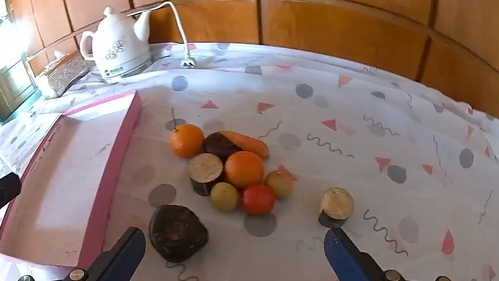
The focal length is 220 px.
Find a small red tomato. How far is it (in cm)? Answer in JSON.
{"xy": [257, 200], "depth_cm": 18.9}
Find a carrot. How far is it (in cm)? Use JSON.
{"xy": [245, 142], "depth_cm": 23.1}
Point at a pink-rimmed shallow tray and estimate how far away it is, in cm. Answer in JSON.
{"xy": [55, 224], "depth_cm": 19.2}
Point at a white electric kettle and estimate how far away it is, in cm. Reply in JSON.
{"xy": [119, 43], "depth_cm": 40.2}
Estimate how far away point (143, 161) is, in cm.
25.5
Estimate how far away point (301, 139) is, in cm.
27.0
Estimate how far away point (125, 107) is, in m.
0.34
